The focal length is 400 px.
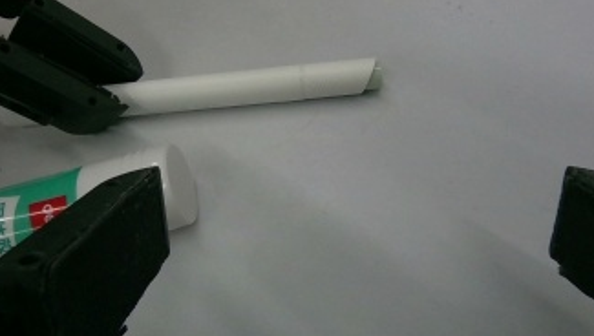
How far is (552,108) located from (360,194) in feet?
0.25

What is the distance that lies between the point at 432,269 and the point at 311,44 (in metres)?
0.10

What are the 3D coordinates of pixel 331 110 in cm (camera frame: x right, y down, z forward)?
(1.3, -2.1, 14.5)

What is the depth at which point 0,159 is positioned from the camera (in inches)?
6.11

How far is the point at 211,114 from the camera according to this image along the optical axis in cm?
15.2

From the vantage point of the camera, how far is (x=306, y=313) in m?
0.11

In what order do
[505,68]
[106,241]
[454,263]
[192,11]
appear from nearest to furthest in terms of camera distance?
1. [106,241]
2. [454,263]
3. [505,68]
4. [192,11]

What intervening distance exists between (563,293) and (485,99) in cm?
6.8

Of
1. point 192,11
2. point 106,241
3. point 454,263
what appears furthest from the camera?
point 192,11

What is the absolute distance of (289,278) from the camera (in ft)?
0.39

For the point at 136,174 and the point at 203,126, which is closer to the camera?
the point at 136,174

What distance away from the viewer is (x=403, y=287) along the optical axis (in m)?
0.11

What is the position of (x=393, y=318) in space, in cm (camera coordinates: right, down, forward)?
(2.6, 4.1, 10.8)

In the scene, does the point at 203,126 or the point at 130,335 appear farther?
the point at 203,126

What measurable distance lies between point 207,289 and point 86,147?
76 millimetres

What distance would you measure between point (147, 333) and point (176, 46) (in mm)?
115

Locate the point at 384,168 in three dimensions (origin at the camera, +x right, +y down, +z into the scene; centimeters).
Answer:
(2.9, 0.0, 13.1)

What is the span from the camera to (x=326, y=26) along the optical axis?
0.550ft

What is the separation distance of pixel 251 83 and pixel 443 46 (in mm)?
77

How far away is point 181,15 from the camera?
0.18 meters

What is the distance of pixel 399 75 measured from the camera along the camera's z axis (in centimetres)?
14.9

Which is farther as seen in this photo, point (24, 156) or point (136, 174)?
point (24, 156)

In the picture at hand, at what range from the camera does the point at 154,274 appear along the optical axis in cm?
8.1
